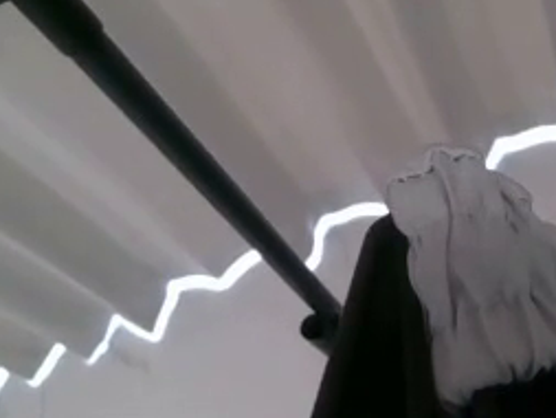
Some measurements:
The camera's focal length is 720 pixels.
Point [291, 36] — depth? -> Around 1.19 m.
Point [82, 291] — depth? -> Around 1.54 m.
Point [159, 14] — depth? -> Around 1.12 m.
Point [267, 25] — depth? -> Around 1.17 m.
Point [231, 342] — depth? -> Around 1.56 m.
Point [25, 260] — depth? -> Around 1.47 m.
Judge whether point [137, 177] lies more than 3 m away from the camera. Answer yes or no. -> No
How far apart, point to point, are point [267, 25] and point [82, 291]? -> 0.71 m or so.
